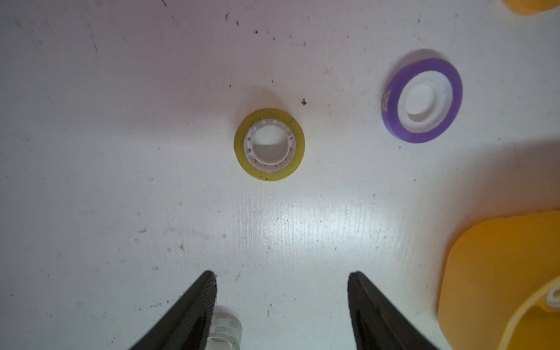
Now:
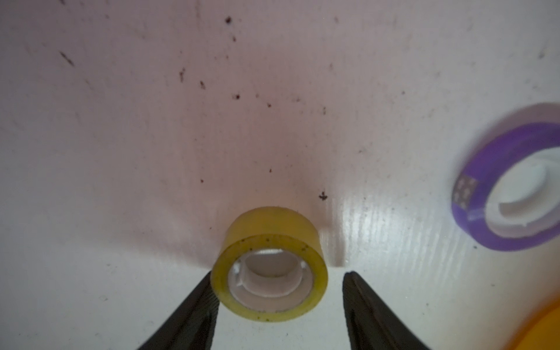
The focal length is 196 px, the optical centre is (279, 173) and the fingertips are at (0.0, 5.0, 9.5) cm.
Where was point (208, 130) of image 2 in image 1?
[237, 51]
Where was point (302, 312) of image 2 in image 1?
[288, 173]
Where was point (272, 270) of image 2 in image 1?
[269, 157]
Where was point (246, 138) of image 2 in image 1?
[259, 59]
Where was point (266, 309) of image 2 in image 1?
[266, 171]
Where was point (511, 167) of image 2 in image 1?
[407, 83]
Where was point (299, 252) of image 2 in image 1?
[288, 122]
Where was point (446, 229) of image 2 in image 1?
[380, 132]
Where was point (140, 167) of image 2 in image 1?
[193, 74]
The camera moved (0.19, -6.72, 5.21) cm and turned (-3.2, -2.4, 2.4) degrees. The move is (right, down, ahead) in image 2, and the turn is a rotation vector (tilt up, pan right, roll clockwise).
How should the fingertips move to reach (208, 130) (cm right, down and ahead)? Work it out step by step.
Match in image 1: (237, 51)
Lens distortion: small, but non-square pixels can throw off triangulation
Estimated depth ≈ 7.7 cm
Right of the camera = (x − centre x) × depth / focal length = (208 − 279) × 7.7 / 196 = -2.8 cm
Down from the camera = (y − centre y) × depth / focal length = (130 − 173) × 7.7 / 196 = -1.7 cm
From the fingertips = (right, down, depth) − fingertips = (-2.8, -1.7, 7.7) − (0.0, 5.0, 9.5) = (-2.8, -6.7, -1.8) cm
Would the fingertips close on that exact spot? no
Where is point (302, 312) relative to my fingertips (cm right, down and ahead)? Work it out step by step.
Match in image 1: (288, 173)
Lens distortion: small
Corrected for the turn = (288, 173) rotated by (3.2, 2.4, -2.4) degrees = (296, 161)
Shift in y = 161 − 312 = -151 px
Pixels from centre = 161 − 173 = -12 px
Depth = (focal length × move down − pixels from centre × move ahead) / shift = (196 × (-6.72) − (-12) × 5.21) / (-151) = (-1317.12 − (-62.52)) / (-151) = -1254.6 / (-151) = 8.3 cm
Right of the camera ≈ 1.0 cm
Down from the camera ≈ 5.6 cm
From the fingertips = (right, down, depth) − fingertips = (1.0, 5.6, 8.3) − (0.0, 5.0, 9.5) = (1.0, 0.6, -1.2) cm
Would the fingertips close on that exact spot? yes
